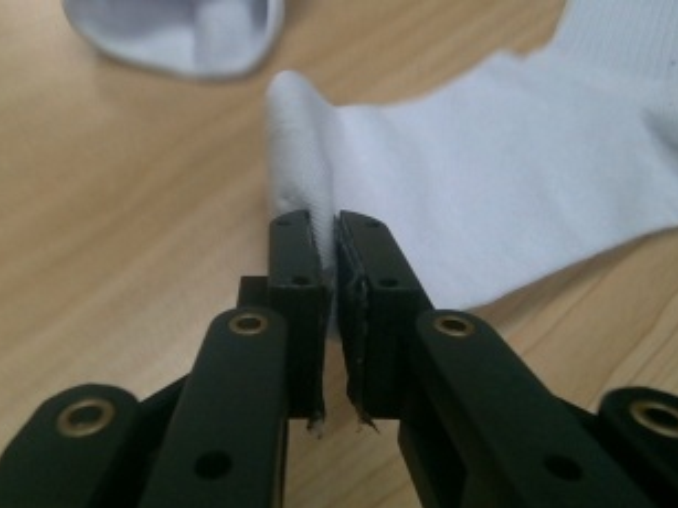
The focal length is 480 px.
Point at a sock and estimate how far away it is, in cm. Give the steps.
Pixel: (199, 38)
Opposite edges: (89, 39), (272, 39)
Size in pixels = 272 − 89 = 183 px
Real size ≈ 7.2 cm
Distance = focal length × real size / size in pixels = 480 × 7.2 / 183 = 18.9 cm
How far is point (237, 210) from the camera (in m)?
0.163
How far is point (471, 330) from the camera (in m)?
0.075
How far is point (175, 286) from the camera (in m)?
0.151
